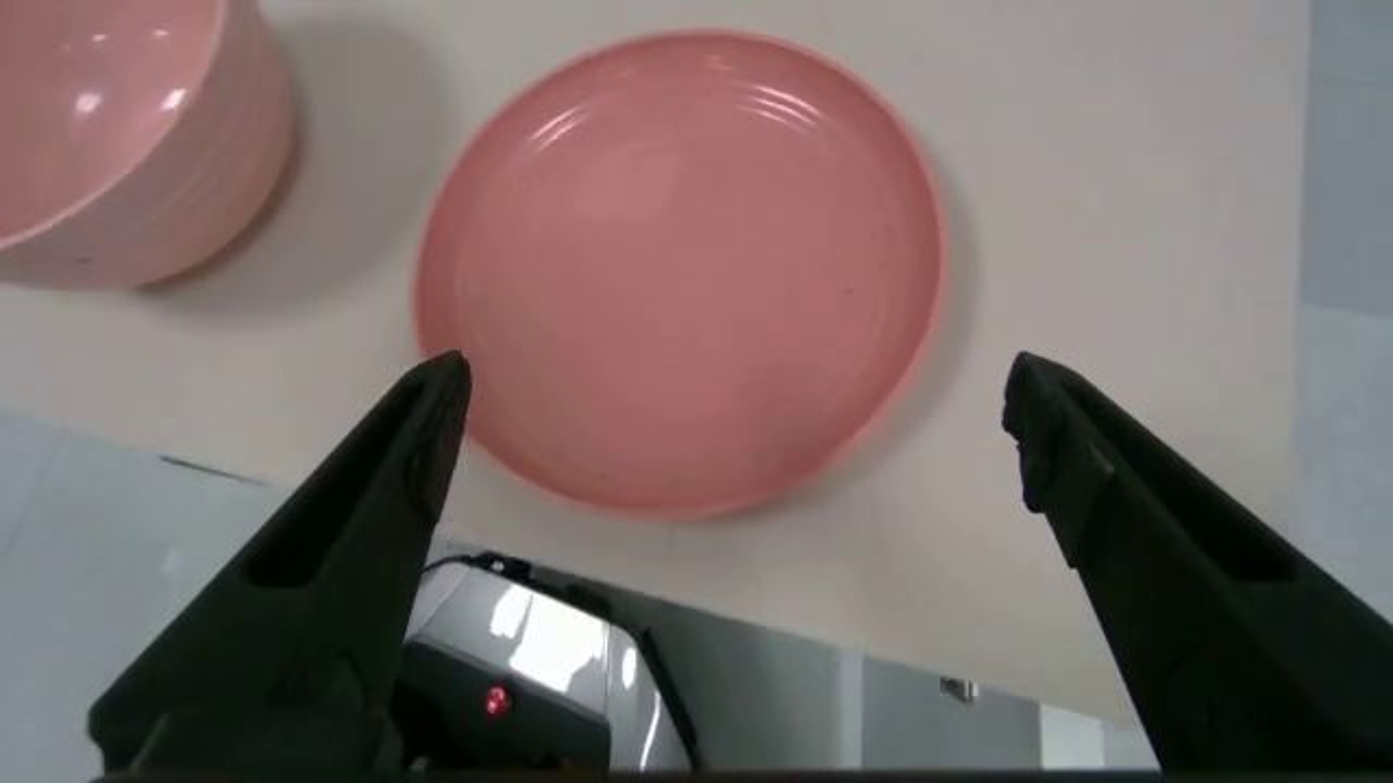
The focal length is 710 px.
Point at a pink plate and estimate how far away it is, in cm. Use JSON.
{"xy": [686, 268], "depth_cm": 25.4}
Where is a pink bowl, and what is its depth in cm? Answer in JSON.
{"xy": [114, 131], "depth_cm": 30.1}
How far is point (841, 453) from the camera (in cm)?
20.6
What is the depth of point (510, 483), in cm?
24.0
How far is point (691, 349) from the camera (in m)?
0.24
